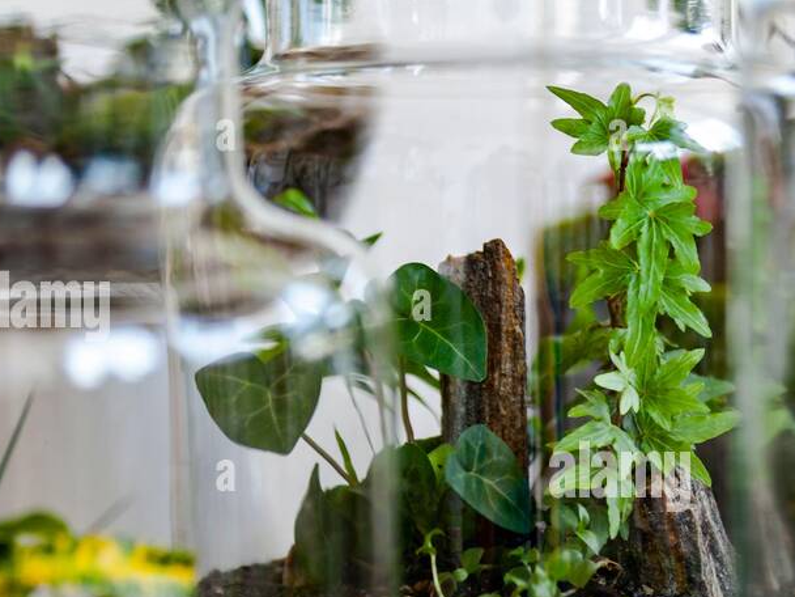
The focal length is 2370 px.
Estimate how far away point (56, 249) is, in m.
0.564
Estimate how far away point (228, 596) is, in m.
0.576
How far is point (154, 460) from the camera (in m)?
0.586
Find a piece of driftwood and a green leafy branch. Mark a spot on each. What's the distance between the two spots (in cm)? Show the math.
Piece of driftwood: pixel (500, 375), depth ~ 61.8 cm
Green leafy branch: pixel (637, 305), depth ~ 61.4 cm
Offset in the image plane ~ 4.0 cm
Depth offset = 61.8 - 61.4 = 0.4 cm
Distance = sqrt(offset in the image plane**2 + depth offset**2) = sqrt(4.0**2 + 0.4**2) = 4.0 cm
